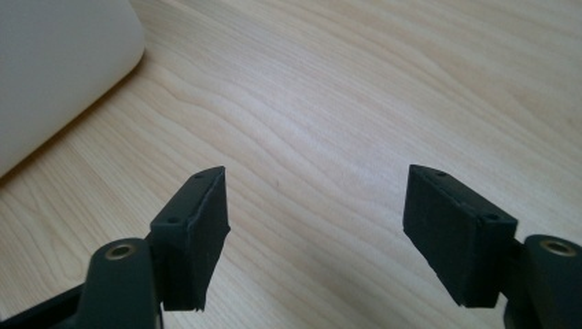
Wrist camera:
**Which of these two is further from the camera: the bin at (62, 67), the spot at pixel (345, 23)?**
spot at pixel (345, 23)

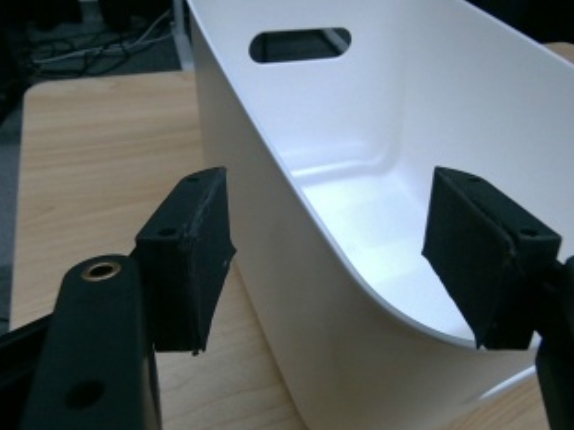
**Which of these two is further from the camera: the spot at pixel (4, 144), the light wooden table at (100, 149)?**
spot at pixel (4, 144)

